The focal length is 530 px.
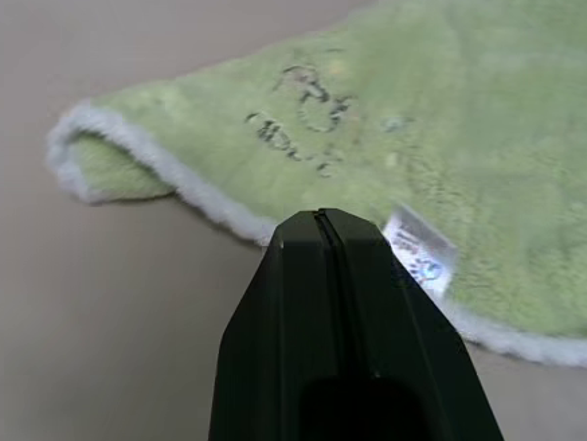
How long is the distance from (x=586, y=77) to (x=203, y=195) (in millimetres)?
190

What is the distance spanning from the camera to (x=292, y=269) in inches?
2.81

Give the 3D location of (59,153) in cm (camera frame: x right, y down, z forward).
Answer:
(-6.7, -1.9, 14.6)

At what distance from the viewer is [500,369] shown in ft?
0.51

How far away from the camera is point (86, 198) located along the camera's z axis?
15.7 cm

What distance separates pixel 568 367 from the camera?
0.16m

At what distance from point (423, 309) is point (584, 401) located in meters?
0.11

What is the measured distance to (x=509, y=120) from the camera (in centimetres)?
21.7

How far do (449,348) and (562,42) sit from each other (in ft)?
0.82

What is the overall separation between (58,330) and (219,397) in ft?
0.31

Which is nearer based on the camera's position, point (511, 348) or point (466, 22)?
point (511, 348)

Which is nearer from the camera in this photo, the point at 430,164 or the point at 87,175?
the point at 87,175

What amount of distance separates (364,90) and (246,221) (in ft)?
0.28

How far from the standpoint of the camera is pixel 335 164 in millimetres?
187

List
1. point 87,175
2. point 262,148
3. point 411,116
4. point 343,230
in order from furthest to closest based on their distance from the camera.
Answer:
point 411,116 → point 262,148 → point 87,175 → point 343,230

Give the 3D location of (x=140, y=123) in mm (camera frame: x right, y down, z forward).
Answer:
(-45, -29, 153)

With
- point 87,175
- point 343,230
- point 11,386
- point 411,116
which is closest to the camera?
point 343,230

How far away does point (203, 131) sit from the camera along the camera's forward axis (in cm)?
16.6

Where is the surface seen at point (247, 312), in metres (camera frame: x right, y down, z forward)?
(-0.006, 0.012, 0.071)

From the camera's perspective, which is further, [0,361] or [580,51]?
[580,51]

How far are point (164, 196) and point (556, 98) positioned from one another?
0.17 metres

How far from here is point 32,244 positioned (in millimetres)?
153

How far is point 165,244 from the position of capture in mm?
161
